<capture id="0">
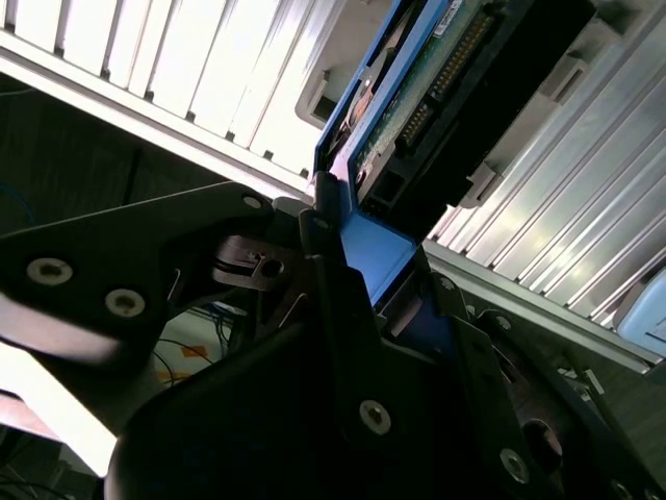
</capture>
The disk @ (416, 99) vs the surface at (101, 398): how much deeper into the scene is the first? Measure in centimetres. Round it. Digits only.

6

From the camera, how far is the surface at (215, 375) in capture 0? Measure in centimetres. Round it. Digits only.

7

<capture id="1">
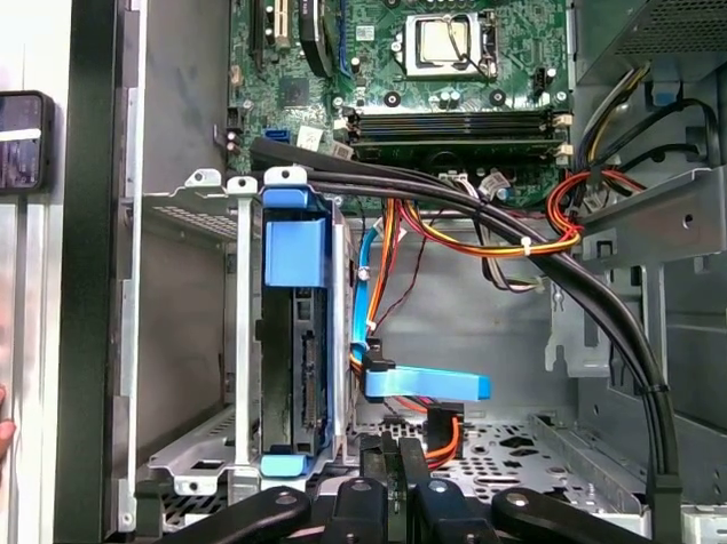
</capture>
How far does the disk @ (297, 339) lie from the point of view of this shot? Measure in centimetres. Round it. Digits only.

18

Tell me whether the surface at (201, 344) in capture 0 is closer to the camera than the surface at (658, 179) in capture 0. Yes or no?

No.

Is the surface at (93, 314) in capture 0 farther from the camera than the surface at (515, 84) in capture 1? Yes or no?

No.

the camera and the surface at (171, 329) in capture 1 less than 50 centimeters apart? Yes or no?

Yes.

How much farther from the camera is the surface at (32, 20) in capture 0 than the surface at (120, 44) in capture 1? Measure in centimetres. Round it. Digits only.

17

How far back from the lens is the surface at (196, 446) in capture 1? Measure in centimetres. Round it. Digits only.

20

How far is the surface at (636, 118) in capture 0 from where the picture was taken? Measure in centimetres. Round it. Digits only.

38

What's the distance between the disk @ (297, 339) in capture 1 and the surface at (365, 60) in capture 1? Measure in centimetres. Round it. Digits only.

23

